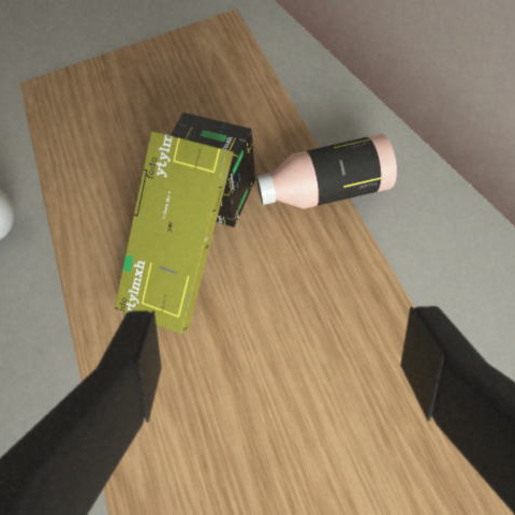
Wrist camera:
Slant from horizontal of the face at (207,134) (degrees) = 0
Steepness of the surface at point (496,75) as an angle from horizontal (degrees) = 90
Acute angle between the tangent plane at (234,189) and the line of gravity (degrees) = 0
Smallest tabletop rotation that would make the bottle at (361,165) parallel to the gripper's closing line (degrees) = 11
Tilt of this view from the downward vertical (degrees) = 26
